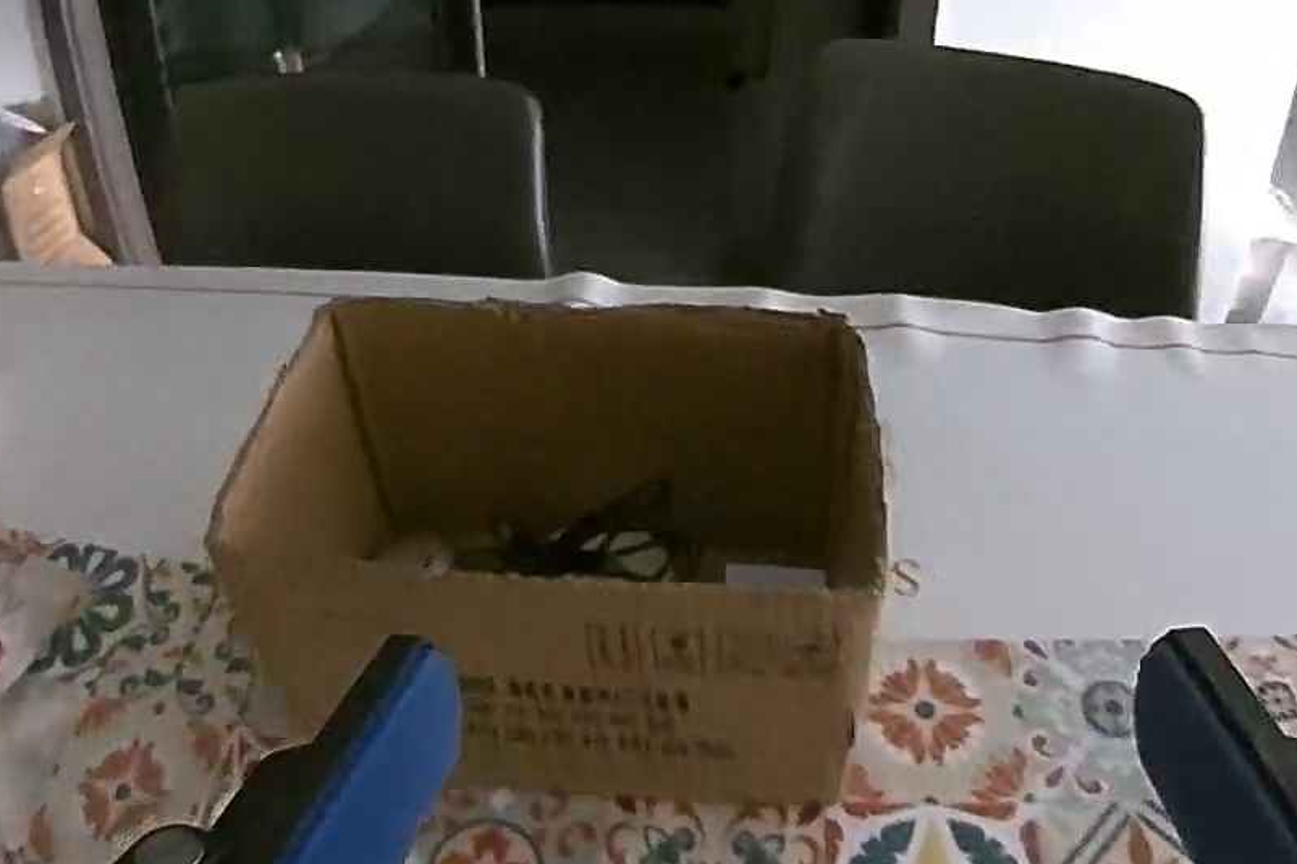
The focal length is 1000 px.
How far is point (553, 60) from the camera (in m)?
2.940
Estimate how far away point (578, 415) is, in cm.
44.6
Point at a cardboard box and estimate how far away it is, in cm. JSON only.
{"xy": [422, 419], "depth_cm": 44.6}
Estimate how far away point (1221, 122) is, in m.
1.490
